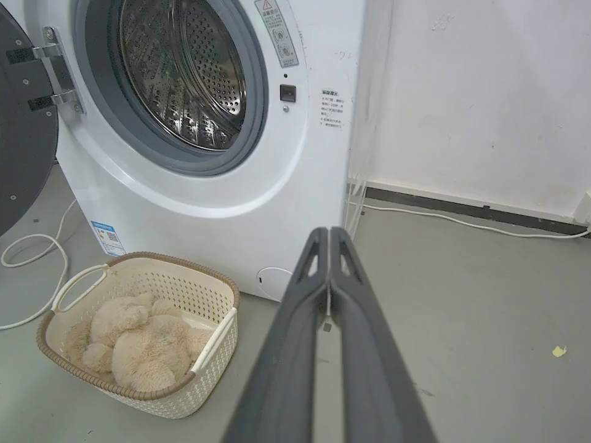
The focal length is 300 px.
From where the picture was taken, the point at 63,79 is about 534 mm away.
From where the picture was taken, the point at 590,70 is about 638 mm away.
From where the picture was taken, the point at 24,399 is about 566 mm away.
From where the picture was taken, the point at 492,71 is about 712 mm away.
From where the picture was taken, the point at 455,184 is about 912 mm away.
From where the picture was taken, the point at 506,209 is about 892 mm away.
